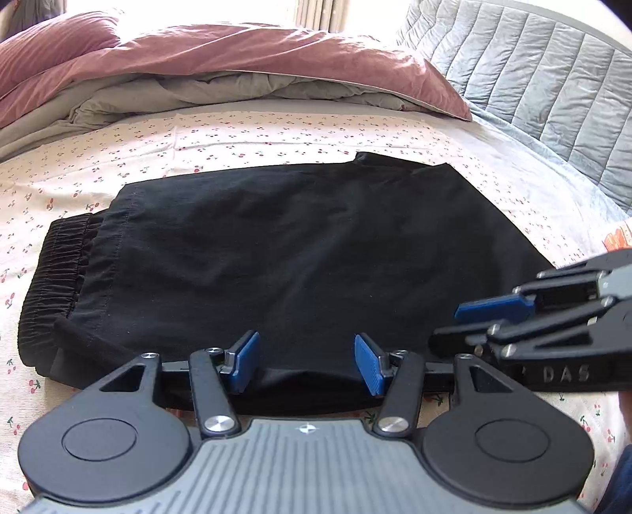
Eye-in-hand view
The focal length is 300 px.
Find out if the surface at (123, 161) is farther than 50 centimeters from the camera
No
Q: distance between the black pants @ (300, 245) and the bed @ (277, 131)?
29.4 centimeters
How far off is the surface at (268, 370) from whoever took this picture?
13.9 centimeters
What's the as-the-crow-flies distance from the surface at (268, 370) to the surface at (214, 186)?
17.1 centimeters
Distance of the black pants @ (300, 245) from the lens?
21.9 centimeters
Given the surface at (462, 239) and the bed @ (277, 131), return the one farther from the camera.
The bed @ (277, 131)
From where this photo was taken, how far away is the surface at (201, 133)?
38.4 centimeters
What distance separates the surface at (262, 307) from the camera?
17.5 centimeters
